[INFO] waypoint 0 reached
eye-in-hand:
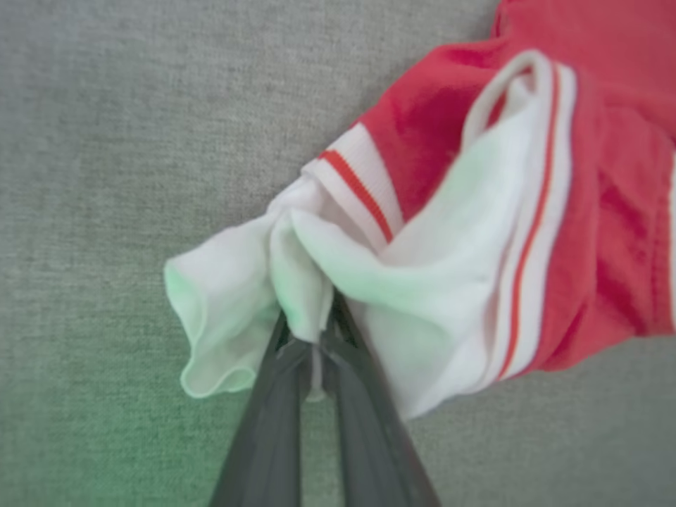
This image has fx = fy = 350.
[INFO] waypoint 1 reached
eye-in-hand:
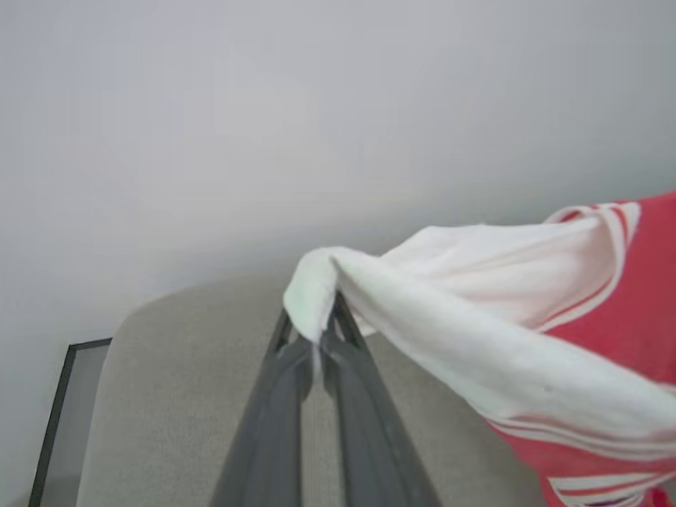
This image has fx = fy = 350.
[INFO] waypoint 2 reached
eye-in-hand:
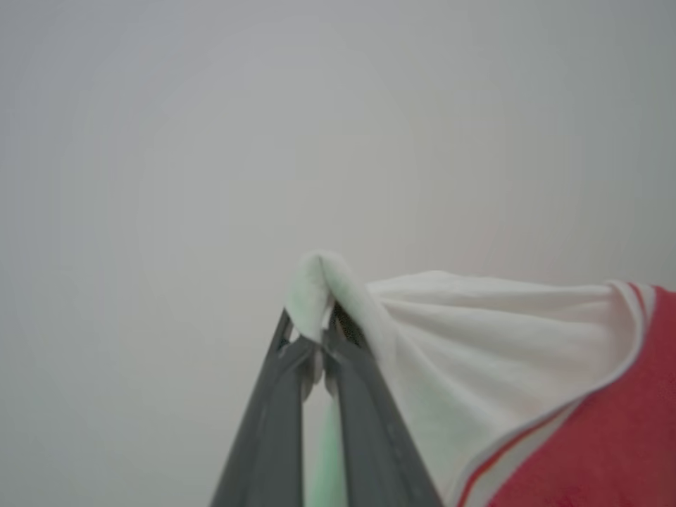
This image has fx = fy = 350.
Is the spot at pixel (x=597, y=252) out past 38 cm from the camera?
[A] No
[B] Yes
[A] No
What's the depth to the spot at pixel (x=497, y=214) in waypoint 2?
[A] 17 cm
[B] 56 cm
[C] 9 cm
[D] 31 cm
[D] 31 cm
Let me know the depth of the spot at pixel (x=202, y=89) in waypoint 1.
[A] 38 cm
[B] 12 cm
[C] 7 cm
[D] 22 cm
[A] 38 cm
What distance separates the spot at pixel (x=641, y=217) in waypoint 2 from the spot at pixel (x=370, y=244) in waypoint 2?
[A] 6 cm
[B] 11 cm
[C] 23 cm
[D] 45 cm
[C] 23 cm
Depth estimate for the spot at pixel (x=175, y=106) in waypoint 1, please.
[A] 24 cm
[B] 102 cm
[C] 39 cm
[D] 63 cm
[C] 39 cm
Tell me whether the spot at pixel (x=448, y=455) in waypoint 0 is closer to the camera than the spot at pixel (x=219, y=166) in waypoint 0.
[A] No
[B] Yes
[A] No
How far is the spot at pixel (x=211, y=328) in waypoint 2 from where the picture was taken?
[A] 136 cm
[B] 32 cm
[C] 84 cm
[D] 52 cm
[B] 32 cm
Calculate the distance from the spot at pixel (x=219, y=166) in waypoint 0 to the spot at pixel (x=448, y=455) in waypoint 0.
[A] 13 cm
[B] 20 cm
[A] 13 cm
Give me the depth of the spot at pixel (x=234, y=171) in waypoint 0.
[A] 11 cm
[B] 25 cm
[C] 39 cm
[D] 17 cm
[A] 11 cm
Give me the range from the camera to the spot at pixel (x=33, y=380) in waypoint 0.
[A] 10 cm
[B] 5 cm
[A] 10 cm
